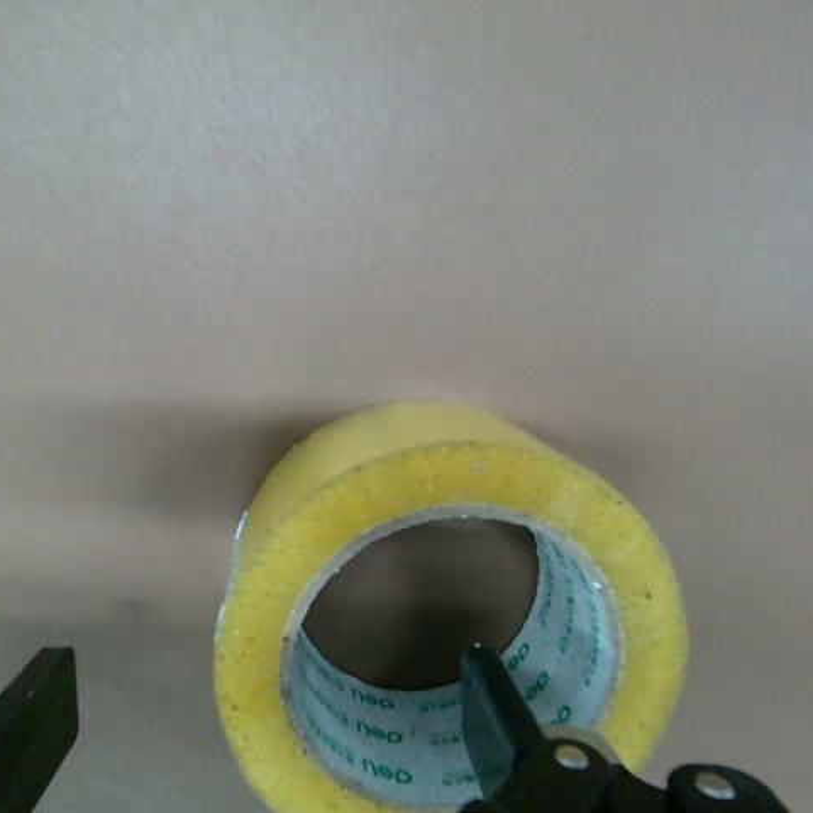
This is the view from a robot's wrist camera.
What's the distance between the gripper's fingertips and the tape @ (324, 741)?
The tape @ (324, 741) is 2.2 cm away.

